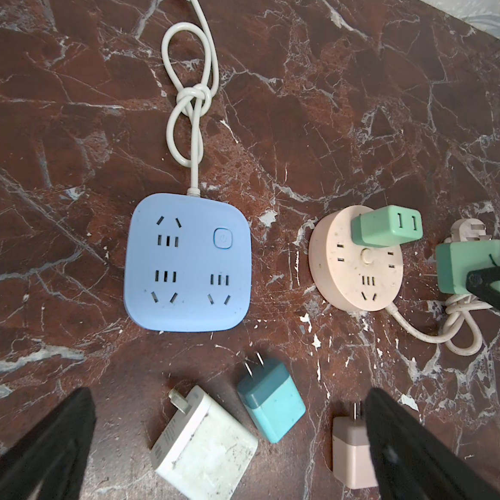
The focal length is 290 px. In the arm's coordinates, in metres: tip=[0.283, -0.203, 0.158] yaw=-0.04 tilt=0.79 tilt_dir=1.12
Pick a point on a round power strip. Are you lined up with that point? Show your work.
Round power strip: at (358, 273)
Where the gripper would land if lowered vertically: (157, 356)
Offset right in the image: about 0.183 m
Offset up in the image: about 0.066 m
Image right, in the arm's axes = (cos(yaw), sin(yaw)) = (cos(-0.04), sin(-0.04)) = (0.999, -0.040)
Image up, in the arm's axes = (-sin(yaw), cos(yaw)) = (0.040, 0.999)
Move = offset right * image right + offset up * image up = 0.183 * (0.999, -0.040) + 0.066 * (0.040, 0.999) = (0.185, 0.059) m
Target = tip + move = (0.283, -0.203) + (0.185, 0.059) = (0.468, -0.144) m
Distance to move = sqrt(0.185^2 + 0.059^2) = 0.194 m
Lined up (within 0.02 m)? 0.194 >= 0.02, so no
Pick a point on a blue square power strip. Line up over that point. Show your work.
Blue square power strip: at (189, 234)
Where the gripper would land if lowered vertically: (157, 356)
Offset right in the image: about 0.015 m
Offset up in the image: about 0.088 m
Image right, in the arm's axes = (cos(yaw), sin(yaw)) = (cos(-0.04), sin(-0.04)) = (0.999, -0.040)
Image up, in the arm's axes = (-sin(yaw), cos(yaw)) = (0.040, 0.999)
Move = offset right * image right + offset up * image up = 0.015 * (0.999, -0.040) + 0.088 * (0.040, 0.999) = (0.019, 0.087) m
Target = tip + move = (0.283, -0.203) + (0.019, 0.087) = (0.302, -0.116) m
Distance to move = sqrt(0.019^2 + 0.087^2) = 0.089 m
Lined up to begin with (within 0.02 m)? 0.089 >= 0.02, so no
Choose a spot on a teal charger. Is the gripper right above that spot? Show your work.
Teal charger: at (269, 395)
Where the gripper would land if lowered vertically: (157, 356)
Offset right in the image: about 0.084 m
Offset up in the image: about -0.028 m
Image right, in the arm's axes = (cos(yaw), sin(yaw)) = (cos(-0.04), sin(-0.04)) = (0.999, -0.040)
Image up, in the arm's axes = (-sin(yaw), cos(yaw)) = (0.040, 0.999)
Move = offset right * image right + offset up * image up = 0.084 * (0.999, -0.040) + (-0.028) * (0.040, 0.999) = (0.083, -0.031) m
Target = tip + move = (0.283, -0.203) + (0.083, -0.031) = (0.366, -0.234) m
Distance to move = sqrt(0.083^2 + (-0.031)^2) = 0.089 m
Lined up (within 0.02 m)? 0.089 >= 0.02, so no
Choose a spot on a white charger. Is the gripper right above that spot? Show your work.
White charger: at (203, 450)
Where the gripper would land if lowered vertically: (157, 356)
Offset right in the image: about 0.030 m
Offset up in the image: about -0.056 m
Image right, in the arm's axes = (cos(yaw), sin(yaw)) = (cos(-0.04), sin(-0.04)) = (0.999, -0.040)
Image up, in the arm's axes = (-sin(yaw), cos(yaw)) = (0.040, 0.999)
Move = offset right * image right + offset up * image up = 0.030 * (0.999, -0.040) + (-0.056) * (0.040, 0.999) = (0.028, -0.057) m
Target = tip + move = (0.283, -0.203) + (0.028, -0.057) = (0.311, -0.260) m
Distance to move = sqrt(0.028^2 + (-0.057)^2) = 0.064 m
Lined up (within 0.02 m)? 0.064 >= 0.02, so no
